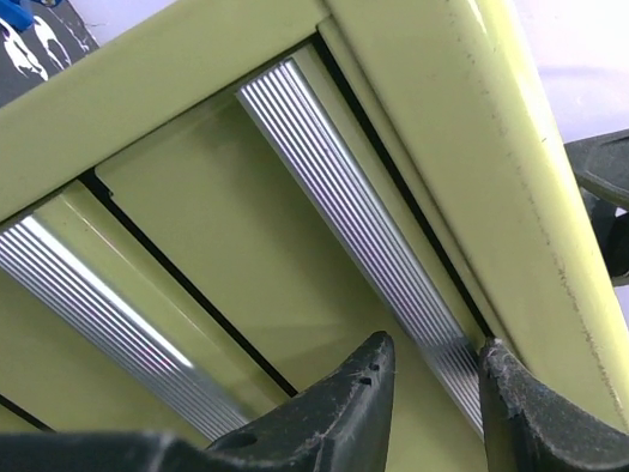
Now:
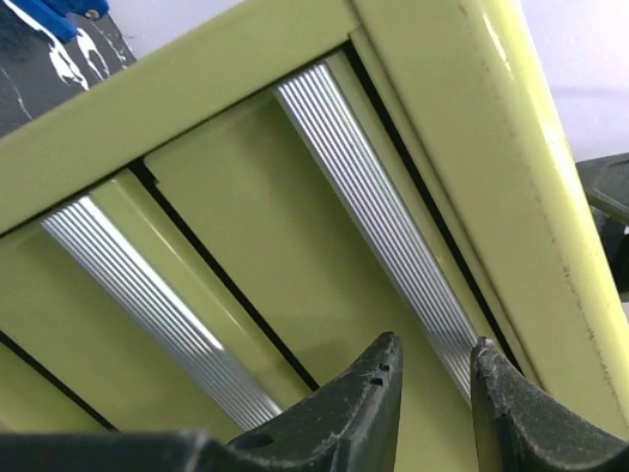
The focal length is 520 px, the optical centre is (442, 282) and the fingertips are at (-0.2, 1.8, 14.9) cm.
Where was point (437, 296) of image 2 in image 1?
[420, 297]
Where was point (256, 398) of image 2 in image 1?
[231, 413]
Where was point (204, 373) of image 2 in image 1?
[171, 391]
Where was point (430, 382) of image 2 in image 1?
[420, 387]
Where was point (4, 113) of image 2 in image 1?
out of view
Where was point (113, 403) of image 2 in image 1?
[70, 419]
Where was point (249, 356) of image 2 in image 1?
[222, 369]
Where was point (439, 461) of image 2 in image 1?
[432, 465]
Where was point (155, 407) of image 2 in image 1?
[116, 420]
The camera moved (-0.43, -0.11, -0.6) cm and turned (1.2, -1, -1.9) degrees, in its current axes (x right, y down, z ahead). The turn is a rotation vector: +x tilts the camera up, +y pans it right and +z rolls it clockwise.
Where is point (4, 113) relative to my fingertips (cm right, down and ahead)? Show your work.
In image 1: out of view, so can't triangulate
Estimated depth ≈ 21.6 cm
Right of the camera ≈ -18.5 cm
Down from the camera ≈ -7.2 cm
From the fingertips = (right, down, depth) − fingertips = (-18.5, -7.2, 21.6) − (-0.2, 1.8, 14.9) = (-18.3, -9.0, 6.7) cm
Between the fingers? no
